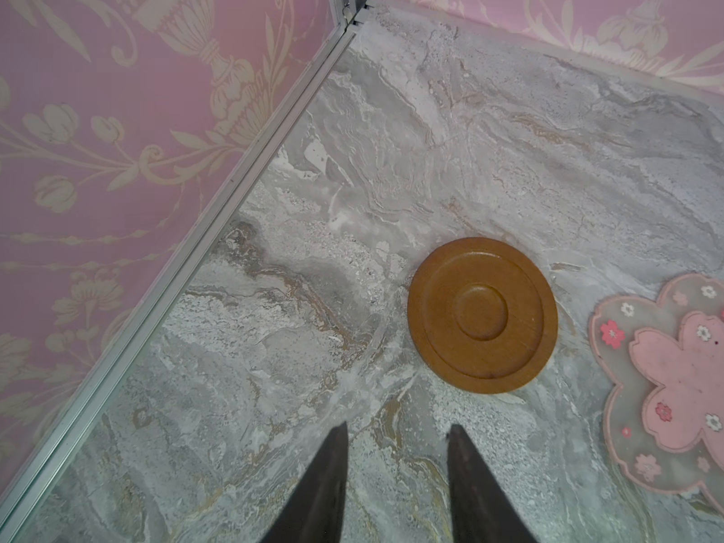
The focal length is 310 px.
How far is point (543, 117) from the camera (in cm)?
29.4
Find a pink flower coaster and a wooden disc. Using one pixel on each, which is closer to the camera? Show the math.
Pink flower coaster: at (716, 402), depth ≈ 21.0 cm
Wooden disc: at (480, 302), depth ≈ 23.4 cm
Comparison: 21.0 < 23.4
Answer: pink flower coaster
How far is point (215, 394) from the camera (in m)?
0.222
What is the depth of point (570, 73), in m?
0.311
